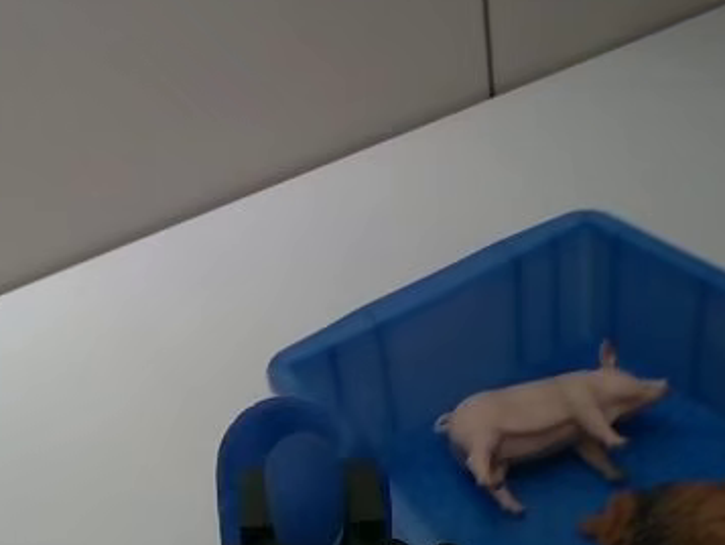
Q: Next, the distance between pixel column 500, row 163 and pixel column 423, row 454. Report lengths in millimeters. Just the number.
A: 279
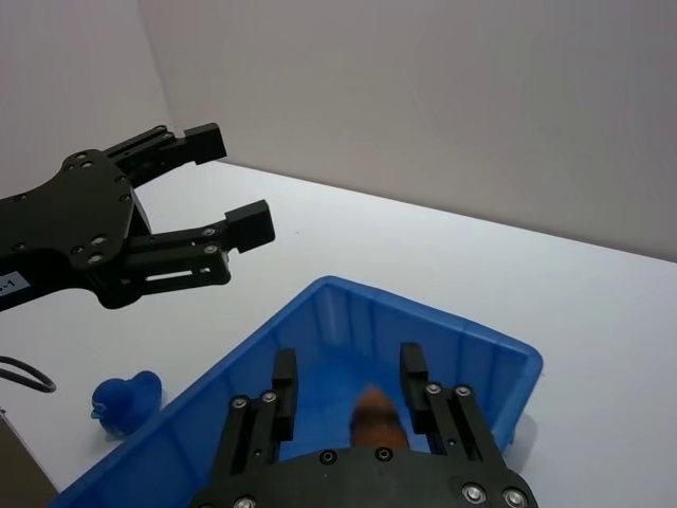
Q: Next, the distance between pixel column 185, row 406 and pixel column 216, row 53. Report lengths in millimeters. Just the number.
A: 601
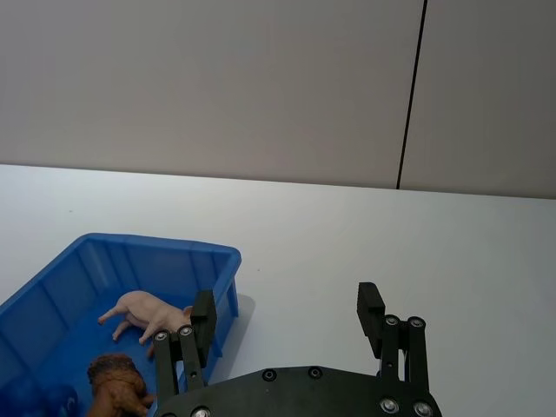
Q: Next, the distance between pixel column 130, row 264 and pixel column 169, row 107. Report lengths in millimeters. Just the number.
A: 298
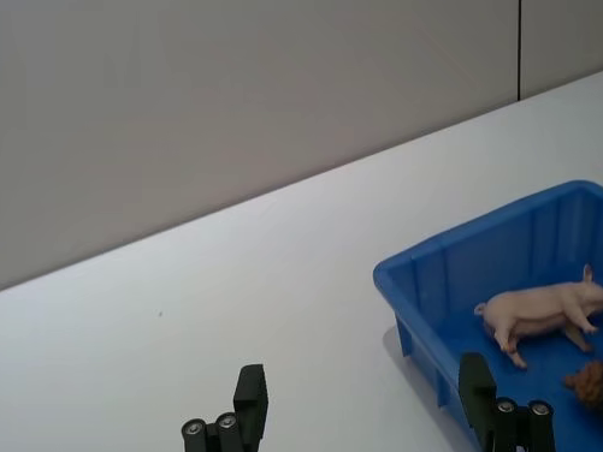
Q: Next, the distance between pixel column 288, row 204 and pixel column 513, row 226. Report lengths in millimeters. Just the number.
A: 259
